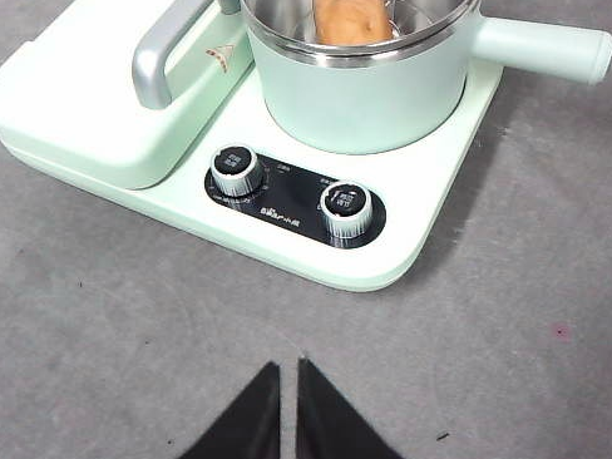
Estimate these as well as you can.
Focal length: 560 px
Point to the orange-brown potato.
(349, 10)
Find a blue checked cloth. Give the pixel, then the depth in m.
I can't see the blue checked cloth here.
